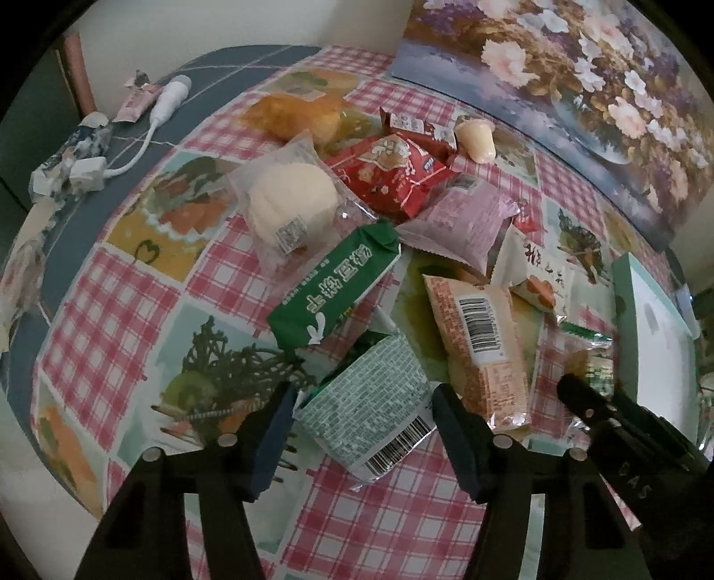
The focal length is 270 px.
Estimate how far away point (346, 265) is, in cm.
12.5
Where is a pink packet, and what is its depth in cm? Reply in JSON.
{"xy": [459, 228], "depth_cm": 15.3}
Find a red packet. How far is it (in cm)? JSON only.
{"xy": [388, 171], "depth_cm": 16.4}
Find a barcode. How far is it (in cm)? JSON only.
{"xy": [417, 429], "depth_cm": 10.2}
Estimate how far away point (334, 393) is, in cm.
10.8
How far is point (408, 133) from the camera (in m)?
0.202
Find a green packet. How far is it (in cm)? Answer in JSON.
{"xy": [353, 268], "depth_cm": 12.5}
